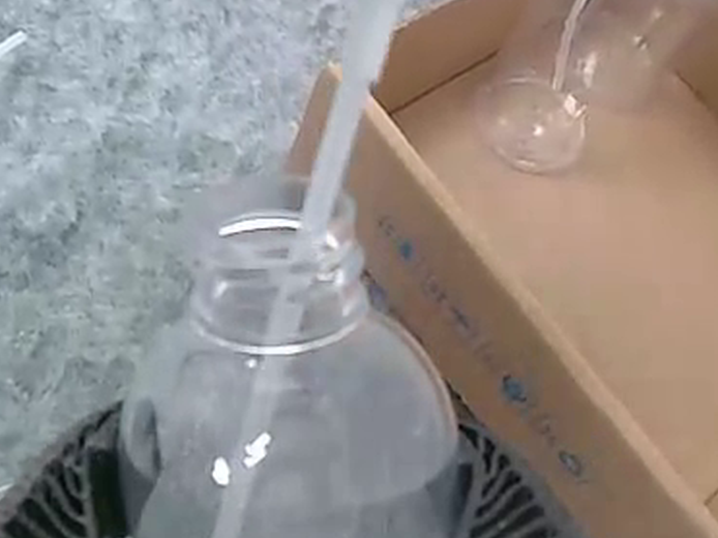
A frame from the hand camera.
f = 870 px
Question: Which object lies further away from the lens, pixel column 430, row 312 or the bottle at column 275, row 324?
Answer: pixel column 430, row 312

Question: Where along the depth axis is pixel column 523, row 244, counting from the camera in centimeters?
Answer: 28.0 centimeters

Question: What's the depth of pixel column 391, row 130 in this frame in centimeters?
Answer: 22.1 centimeters

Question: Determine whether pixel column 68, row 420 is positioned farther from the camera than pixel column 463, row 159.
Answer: no

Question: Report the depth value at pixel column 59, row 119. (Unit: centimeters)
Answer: 25.7 centimeters

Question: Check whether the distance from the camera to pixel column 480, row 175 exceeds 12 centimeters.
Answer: yes

